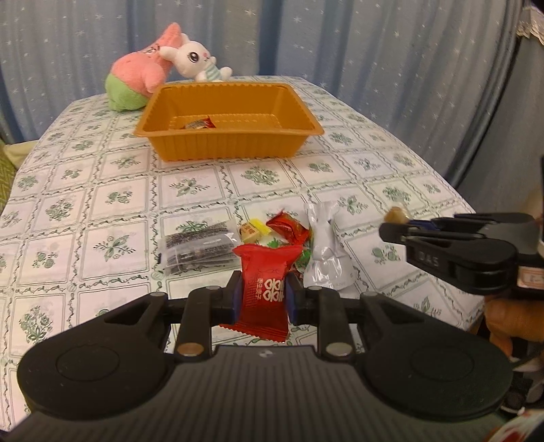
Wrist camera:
how far away is the surface at <437, 118> from the surface at <161, 353>
Measure in mm. Roughly is fine. Answer in a sentence. From the surface at <161, 353> to the surface at <437, 118> it is 1367 millimetres.
camera to the surface at <285, 431> distance pls
Measure in mm. Roughly is fine. Answer in a sentence. Along the camera's viewing axis, the surface at <285, 431> is 35 millimetres out.
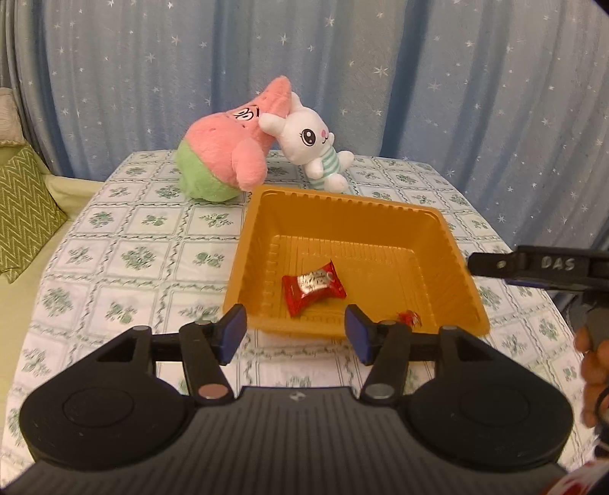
how far away is the surface at <361, 224> from the surface at <416, 111>
Measure in mm. Roughly is fine. Answer in a sentence. From the surface at <416, 111> to the surface at <361, 224> it is 489 millimetres.
camera to the surface at <247, 374> distance pls
Measure in mm. Roughly is fine. Answer in a sentence. Along the camera's viewing axis, the surface at <247, 374> is 249 millimetres out.
